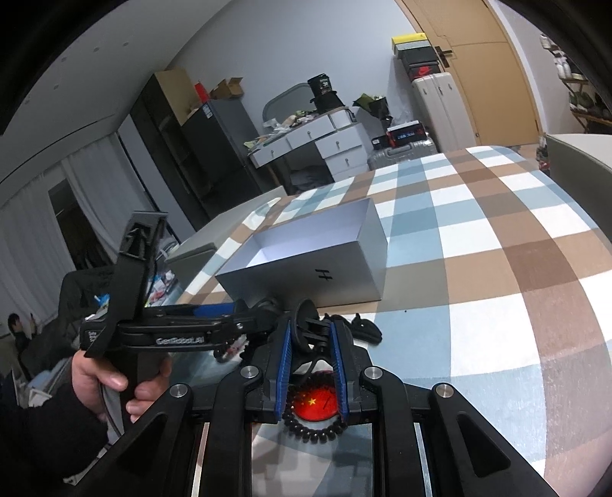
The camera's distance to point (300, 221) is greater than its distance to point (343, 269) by 0.10 meters.
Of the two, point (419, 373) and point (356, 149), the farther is point (356, 149).
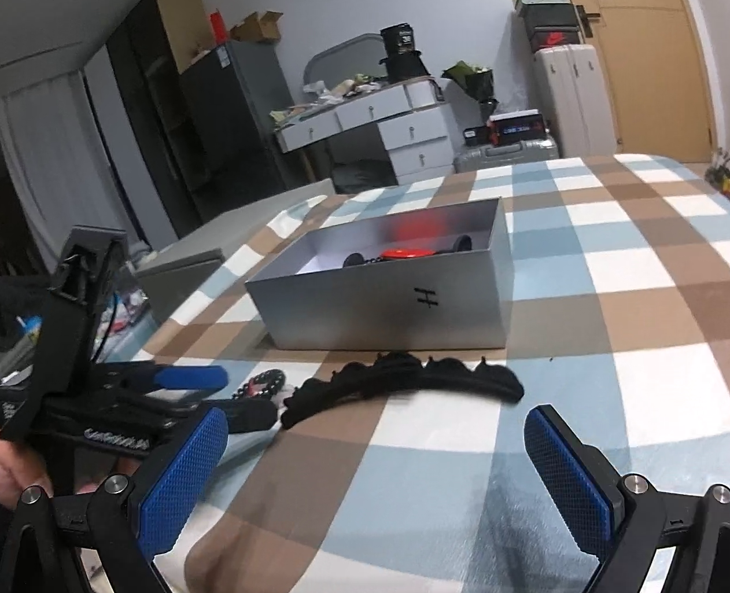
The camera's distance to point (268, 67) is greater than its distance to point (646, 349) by 1.82 meters.
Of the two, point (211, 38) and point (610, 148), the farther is point (211, 38).
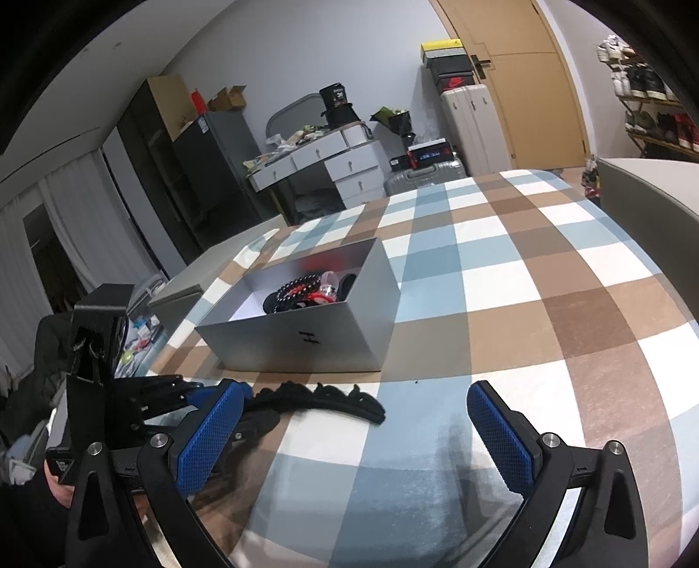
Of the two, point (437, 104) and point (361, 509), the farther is point (437, 104).
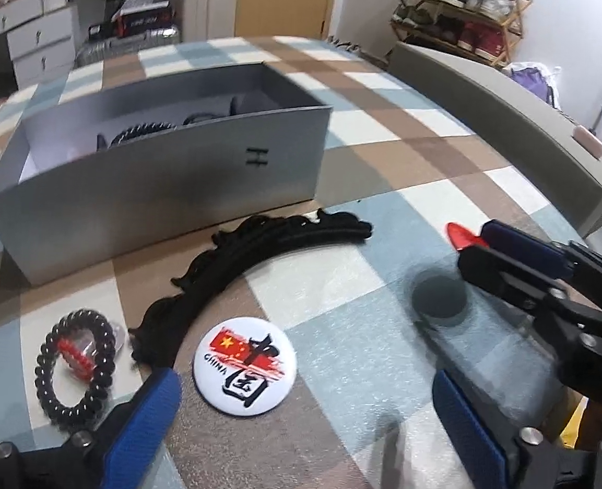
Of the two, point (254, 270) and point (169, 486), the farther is point (254, 270).
